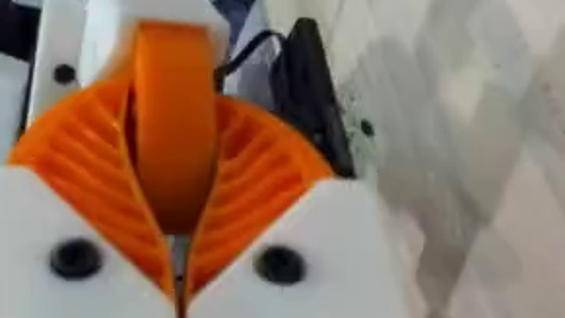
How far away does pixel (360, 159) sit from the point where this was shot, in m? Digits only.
0.447
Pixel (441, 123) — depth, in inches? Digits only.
14.6
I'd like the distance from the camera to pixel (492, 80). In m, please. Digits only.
0.338
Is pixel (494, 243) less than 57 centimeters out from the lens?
Yes.
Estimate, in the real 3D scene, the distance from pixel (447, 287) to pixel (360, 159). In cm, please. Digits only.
11.0
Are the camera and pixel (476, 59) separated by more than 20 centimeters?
Yes.
